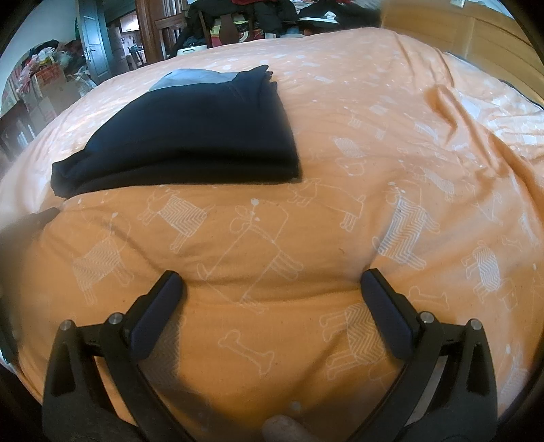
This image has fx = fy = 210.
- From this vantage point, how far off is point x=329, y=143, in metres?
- about 0.152 metres
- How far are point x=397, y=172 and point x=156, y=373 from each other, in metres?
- about 0.183 metres
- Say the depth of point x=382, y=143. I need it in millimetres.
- about 151 millimetres
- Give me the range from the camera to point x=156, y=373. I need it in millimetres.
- about 62 millimetres
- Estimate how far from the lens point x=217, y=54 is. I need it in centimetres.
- about 60.2 centimetres
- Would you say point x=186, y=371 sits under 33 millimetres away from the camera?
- no
